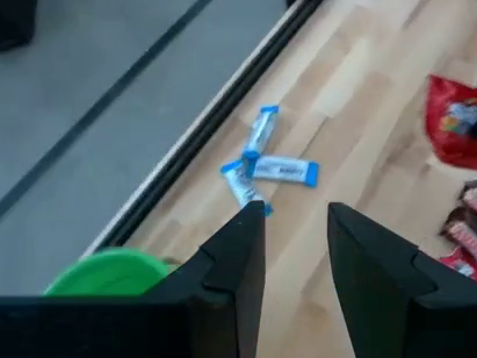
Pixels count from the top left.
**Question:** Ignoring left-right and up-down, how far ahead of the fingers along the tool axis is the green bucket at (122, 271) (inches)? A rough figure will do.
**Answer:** 9 in

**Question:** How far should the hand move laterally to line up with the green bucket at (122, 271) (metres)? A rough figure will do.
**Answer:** 0.15 m to the left

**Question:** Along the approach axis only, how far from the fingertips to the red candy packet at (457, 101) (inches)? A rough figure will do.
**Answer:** 5 in

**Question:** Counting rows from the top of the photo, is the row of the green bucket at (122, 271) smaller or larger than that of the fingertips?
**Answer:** larger

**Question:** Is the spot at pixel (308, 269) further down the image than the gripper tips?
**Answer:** yes

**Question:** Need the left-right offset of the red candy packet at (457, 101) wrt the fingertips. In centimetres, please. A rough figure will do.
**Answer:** 11 cm to the right

